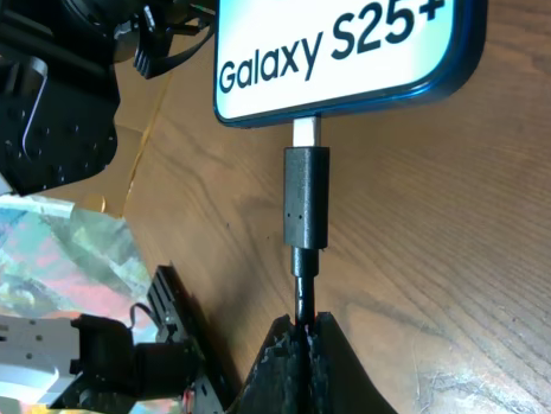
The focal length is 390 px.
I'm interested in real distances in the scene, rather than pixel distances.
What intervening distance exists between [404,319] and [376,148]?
0.14 m

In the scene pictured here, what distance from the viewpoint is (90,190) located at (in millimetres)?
903

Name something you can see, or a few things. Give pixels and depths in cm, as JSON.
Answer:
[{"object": "connector", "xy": [306, 197], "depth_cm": 8.8}]

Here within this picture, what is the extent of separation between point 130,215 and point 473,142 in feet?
2.54

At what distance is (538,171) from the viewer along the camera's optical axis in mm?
224

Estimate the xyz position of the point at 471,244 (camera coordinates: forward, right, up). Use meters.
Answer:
(0.249, 0.130, -0.025)

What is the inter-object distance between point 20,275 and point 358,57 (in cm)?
105.6

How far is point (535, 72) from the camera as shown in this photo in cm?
23.7

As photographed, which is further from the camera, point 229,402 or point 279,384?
point 229,402

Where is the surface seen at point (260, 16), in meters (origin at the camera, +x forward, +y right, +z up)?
(0.094, -0.004, 0.047)

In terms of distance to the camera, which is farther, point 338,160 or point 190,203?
point 190,203

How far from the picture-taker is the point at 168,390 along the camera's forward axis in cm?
43.7

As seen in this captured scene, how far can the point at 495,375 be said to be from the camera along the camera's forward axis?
8.71 inches

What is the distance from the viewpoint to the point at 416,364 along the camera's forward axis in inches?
10.37

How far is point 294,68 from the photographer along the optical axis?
0.276ft

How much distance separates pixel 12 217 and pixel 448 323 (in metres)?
0.92

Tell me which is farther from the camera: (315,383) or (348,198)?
(348,198)

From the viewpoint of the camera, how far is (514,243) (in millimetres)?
227
